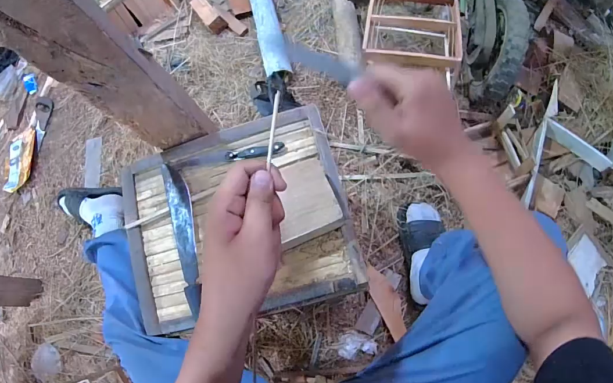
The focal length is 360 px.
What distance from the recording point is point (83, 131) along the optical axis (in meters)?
1.146

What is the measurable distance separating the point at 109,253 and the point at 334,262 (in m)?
0.576

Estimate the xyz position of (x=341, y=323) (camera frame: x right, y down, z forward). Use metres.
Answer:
(0.088, 0.330, 0.853)

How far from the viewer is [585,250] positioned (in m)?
0.801

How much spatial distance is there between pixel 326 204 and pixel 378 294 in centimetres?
40.9

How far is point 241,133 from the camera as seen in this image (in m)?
0.649

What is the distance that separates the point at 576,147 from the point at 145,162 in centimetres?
113.8

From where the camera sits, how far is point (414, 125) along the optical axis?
12.20 inches

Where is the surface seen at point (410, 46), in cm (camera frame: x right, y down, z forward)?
(34.5, -48.0, 107.6)

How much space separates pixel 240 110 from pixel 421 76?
2.731ft

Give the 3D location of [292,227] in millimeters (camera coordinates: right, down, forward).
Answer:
(-21, 54, 531)

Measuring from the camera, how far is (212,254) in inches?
10.71

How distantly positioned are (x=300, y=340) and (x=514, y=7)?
104.7cm

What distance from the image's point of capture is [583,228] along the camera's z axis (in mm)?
835

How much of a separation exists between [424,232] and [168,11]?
1196 mm

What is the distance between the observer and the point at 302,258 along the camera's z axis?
1.896 ft

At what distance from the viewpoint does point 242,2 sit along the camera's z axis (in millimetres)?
1205

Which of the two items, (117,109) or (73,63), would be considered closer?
(73,63)

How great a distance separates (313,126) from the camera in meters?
0.632
